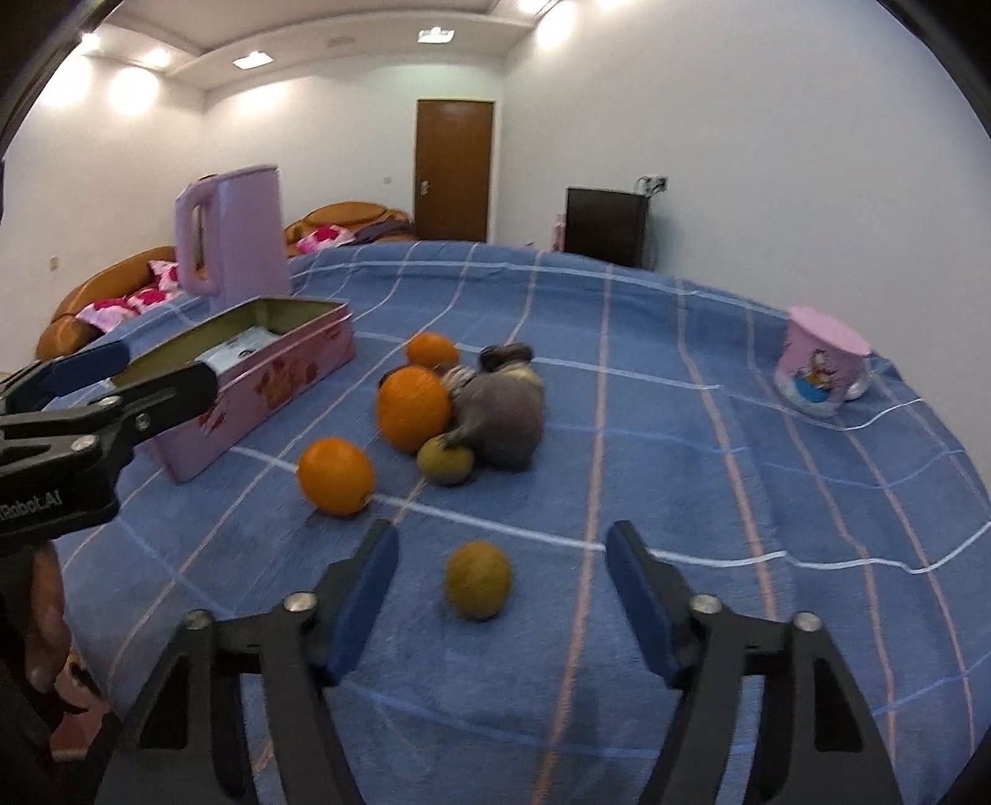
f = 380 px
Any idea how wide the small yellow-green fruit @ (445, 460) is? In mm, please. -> About 28 mm across.
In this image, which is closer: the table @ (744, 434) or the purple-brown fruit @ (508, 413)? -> The purple-brown fruit is closer.
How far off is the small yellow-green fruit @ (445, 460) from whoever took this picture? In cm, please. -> It's roughly 18.3 cm from the lens.
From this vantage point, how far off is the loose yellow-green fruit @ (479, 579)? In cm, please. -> Somewhere near 12.5 cm.
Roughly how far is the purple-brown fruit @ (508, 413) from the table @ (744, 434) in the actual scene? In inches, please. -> Best guess: 7.2 in.
